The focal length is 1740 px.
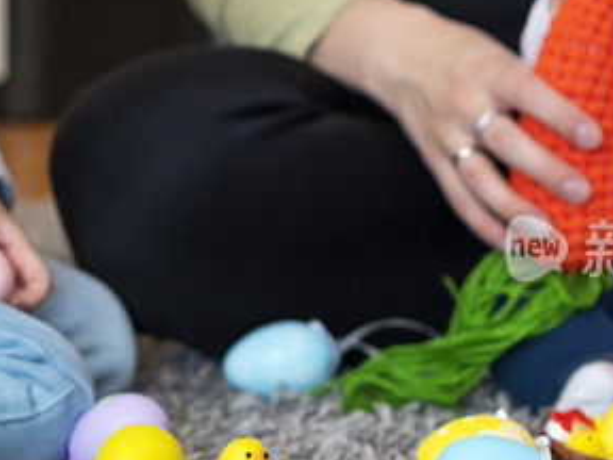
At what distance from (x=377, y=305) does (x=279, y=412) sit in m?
0.16

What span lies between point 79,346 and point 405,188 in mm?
270

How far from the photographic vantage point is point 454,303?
1353 mm

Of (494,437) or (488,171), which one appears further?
(488,171)

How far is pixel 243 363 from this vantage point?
1.24 meters

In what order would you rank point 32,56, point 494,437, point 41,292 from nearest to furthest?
1. point 494,437
2. point 41,292
3. point 32,56

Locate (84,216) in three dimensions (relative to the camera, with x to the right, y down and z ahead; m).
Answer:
(-0.17, -0.01, 1.30)

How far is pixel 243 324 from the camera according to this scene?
1292 mm

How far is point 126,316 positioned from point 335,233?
0.17 m

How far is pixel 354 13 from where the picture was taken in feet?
4.35

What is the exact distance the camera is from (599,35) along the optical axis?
125 centimetres

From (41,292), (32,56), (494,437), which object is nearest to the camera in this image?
(494,437)

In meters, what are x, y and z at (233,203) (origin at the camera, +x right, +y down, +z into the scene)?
(-0.05, -0.02, 1.25)

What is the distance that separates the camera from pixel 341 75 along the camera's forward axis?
134cm

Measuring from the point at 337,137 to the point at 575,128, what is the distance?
174mm

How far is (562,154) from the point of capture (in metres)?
1.24

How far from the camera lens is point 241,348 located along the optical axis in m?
1.26

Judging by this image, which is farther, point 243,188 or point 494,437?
point 243,188

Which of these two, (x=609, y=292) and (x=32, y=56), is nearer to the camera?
(x=609, y=292)

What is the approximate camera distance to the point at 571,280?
4.14 ft

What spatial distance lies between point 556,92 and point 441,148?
9 centimetres

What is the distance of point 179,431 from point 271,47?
353 mm

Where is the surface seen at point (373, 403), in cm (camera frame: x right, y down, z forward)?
(5, 12, 121)
